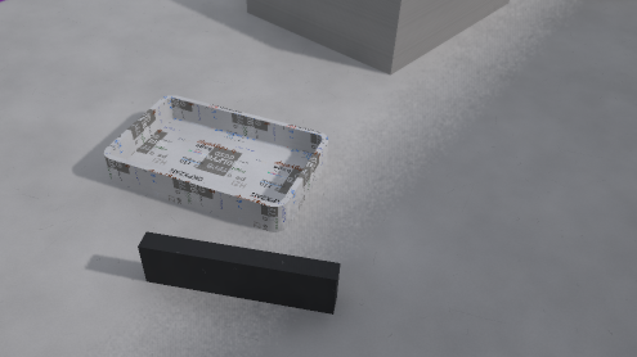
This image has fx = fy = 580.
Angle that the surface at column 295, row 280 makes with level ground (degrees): 89
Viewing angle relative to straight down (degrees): 51
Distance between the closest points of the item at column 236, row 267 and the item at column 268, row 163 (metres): 0.036
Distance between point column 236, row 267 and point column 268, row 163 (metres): 0.098
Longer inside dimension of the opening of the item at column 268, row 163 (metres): 0.102
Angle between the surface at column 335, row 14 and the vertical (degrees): 0
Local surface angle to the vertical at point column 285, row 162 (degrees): 90
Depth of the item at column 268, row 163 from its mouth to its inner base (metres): 0.014
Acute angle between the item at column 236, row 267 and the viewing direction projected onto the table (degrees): 82
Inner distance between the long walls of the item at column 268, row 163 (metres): 0.063
